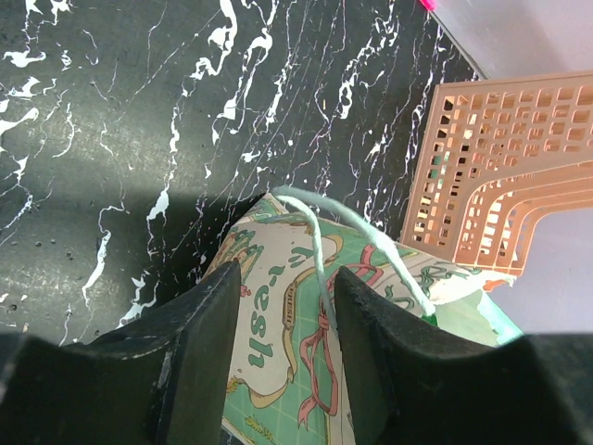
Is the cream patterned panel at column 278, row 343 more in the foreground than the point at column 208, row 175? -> Yes.
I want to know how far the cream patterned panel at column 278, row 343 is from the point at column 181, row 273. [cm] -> Approximately 17.9 cm.
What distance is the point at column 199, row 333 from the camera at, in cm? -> Depth: 8.9 cm.
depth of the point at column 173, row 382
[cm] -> I'd estimate 7.0 cm.
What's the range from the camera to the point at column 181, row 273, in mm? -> It's roughly 338 mm from the lens.
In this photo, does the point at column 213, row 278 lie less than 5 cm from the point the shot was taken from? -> No.
